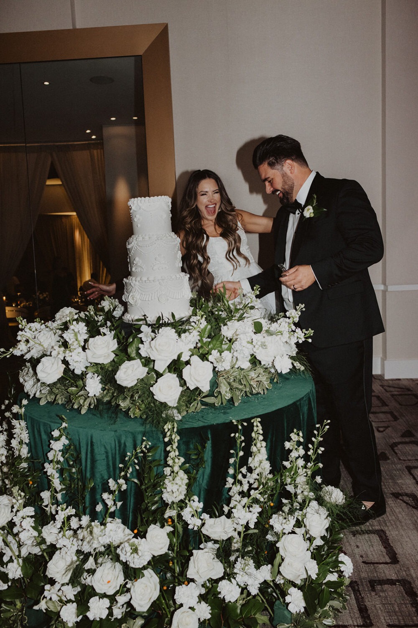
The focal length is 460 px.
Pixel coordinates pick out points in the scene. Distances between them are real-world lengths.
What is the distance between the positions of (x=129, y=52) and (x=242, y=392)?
13.4ft

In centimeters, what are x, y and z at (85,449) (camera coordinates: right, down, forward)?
(-48, 52, 179)

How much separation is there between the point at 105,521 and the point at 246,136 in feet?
13.2

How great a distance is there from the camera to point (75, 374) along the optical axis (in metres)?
1.99

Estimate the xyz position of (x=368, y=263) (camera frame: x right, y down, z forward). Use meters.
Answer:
(0.81, -0.25, 2.34)

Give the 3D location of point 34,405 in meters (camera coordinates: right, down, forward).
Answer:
(-0.78, 0.41, 2.07)

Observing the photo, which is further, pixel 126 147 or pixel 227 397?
pixel 126 147

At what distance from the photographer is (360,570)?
2.18 metres

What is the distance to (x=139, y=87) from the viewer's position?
4781mm

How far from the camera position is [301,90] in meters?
4.70

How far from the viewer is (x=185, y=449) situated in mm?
1770

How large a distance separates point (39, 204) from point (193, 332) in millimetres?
3803

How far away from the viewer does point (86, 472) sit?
1815 millimetres

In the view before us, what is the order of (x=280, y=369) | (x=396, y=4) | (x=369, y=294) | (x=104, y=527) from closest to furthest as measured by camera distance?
(x=104, y=527) → (x=280, y=369) → (x=369, y=294) → (x=396, y=4)

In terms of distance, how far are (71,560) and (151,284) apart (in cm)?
124

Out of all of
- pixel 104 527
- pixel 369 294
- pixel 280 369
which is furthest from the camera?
pixel 369 294

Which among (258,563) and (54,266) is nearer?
(258,563)

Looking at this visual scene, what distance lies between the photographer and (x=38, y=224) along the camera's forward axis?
197 inches

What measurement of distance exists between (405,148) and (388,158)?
20 centimetres

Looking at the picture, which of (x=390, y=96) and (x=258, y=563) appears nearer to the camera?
(x=258, y=563)

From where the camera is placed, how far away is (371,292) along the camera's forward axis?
250cm

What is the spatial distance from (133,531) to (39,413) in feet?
2.04

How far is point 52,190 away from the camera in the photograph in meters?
4.98
